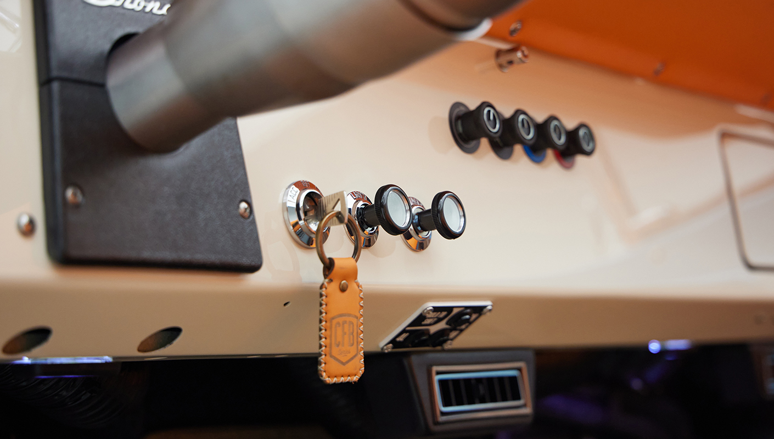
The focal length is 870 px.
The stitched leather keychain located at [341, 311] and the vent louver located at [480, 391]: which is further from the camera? The vent louver.
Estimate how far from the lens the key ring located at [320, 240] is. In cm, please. 52.5 cm.
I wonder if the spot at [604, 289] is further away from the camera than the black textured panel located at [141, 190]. Yes.
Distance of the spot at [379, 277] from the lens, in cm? 59.2 cm.
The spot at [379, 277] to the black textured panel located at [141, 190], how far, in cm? 18.4 cm.
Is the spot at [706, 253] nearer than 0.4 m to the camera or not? No.
